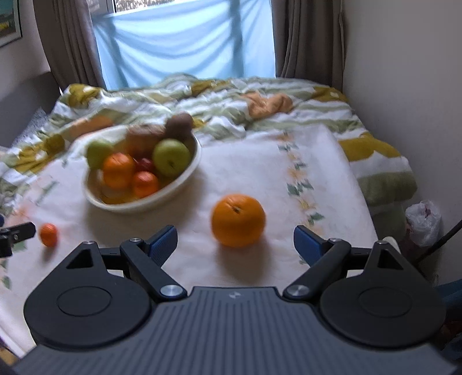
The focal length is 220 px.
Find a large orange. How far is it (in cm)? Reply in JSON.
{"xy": [238, 220], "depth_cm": 19.8}
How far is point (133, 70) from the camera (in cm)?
134.6
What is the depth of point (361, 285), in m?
0.05
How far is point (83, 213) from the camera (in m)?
0.27
